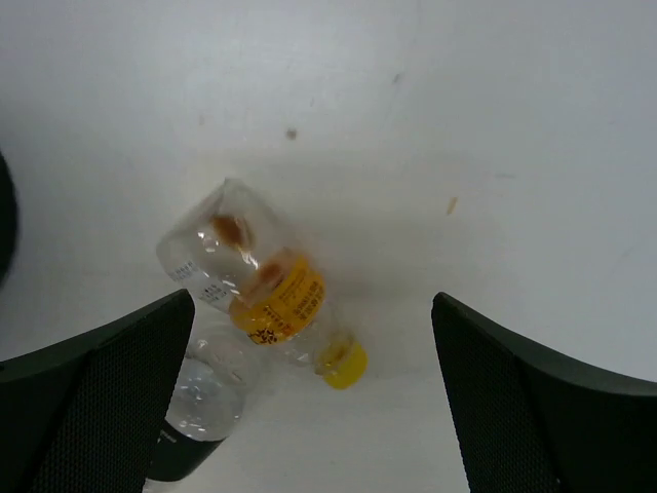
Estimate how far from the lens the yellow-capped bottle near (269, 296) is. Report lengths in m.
The yellow-capped bottle near (269, 296) sits about 0.215 m away.
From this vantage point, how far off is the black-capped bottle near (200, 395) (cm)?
Close to 23.8 cm.
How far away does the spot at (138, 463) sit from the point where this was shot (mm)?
About 107 mm.
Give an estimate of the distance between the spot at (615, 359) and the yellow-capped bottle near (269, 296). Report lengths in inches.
roughly 10.8 in
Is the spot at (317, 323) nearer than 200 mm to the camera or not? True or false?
false
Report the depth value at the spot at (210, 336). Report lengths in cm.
Estimated at 27.2 cm.
